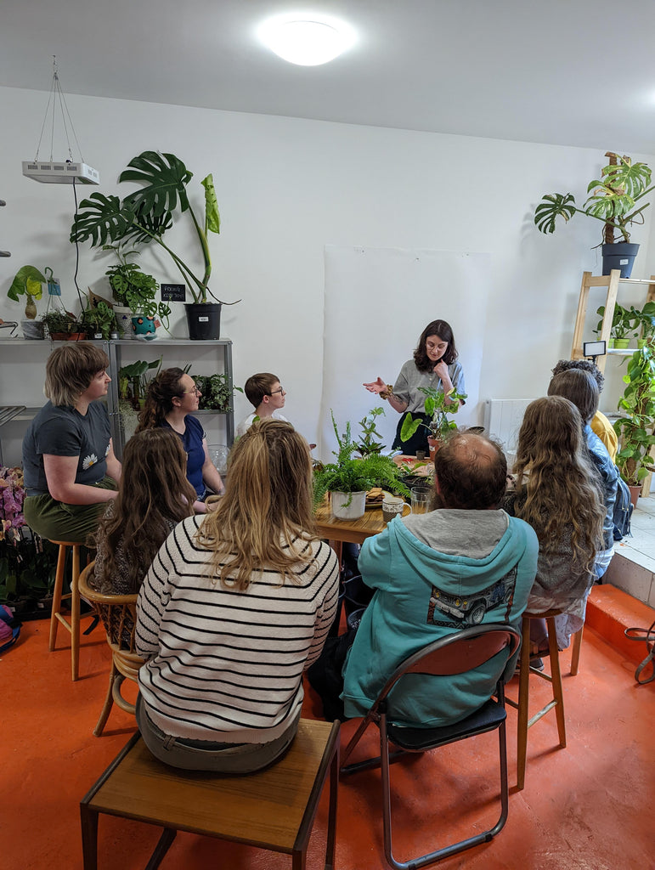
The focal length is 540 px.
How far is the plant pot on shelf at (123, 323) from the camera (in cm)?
332.8
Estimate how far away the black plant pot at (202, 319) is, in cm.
349.6
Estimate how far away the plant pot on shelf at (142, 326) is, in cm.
335.2
